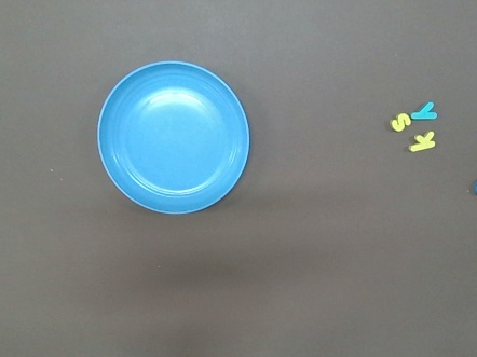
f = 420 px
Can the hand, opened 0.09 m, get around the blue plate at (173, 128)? Nope
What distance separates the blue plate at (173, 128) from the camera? 0.558 m
